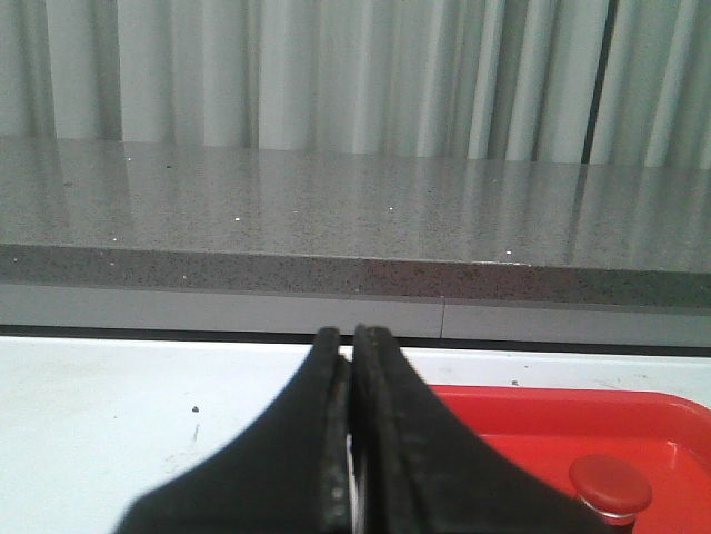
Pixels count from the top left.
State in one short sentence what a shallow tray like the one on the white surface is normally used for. It is used for holding or carrying items.
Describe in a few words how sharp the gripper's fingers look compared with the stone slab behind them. Blurrier than the slab
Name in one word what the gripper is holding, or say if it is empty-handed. Nothing
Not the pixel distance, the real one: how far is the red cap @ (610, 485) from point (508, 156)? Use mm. They're about 912 mm apart.
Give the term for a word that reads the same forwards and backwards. A palindrome
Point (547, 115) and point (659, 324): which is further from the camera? Point (547, 115) is more distant.
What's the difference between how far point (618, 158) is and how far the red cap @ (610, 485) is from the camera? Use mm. 891 mm, approximately.
